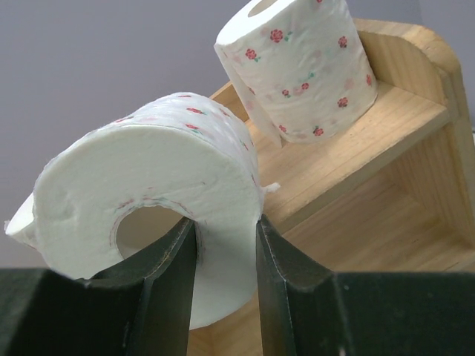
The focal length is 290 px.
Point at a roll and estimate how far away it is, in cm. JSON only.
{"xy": [292, 55], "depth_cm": 21.8}
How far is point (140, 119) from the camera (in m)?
0.115
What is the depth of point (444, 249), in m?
0.345
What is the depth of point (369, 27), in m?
0.243
